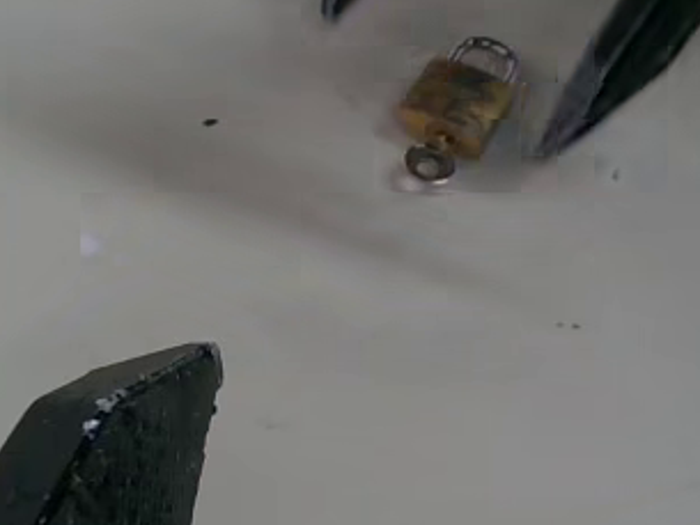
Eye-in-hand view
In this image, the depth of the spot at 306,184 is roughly 22 cm.
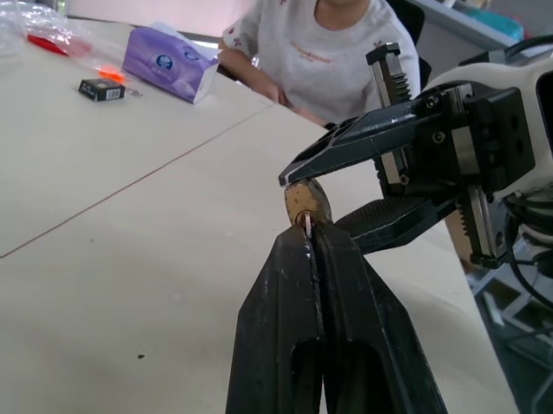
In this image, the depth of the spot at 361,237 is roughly 13 cm.
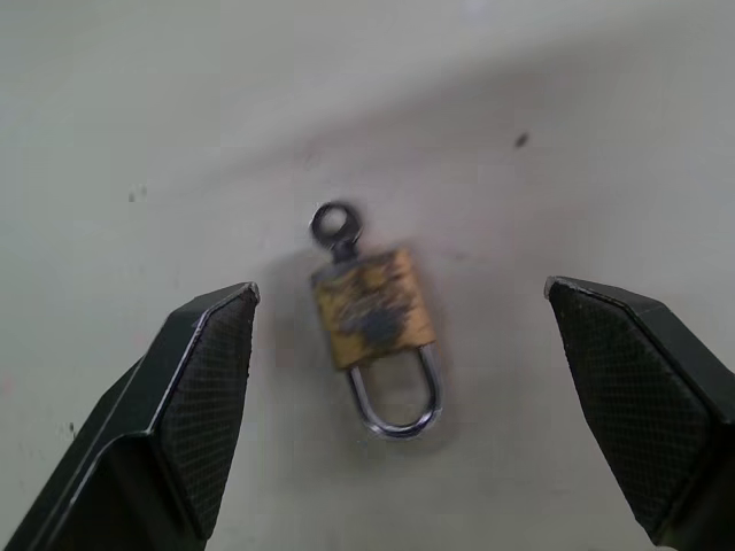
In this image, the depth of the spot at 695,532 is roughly 6 cm.
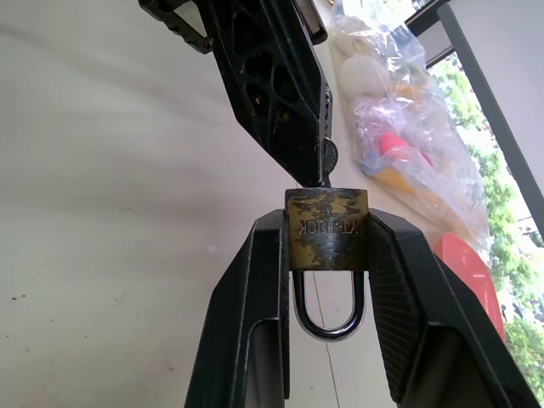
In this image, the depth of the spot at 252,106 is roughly 11 cm.
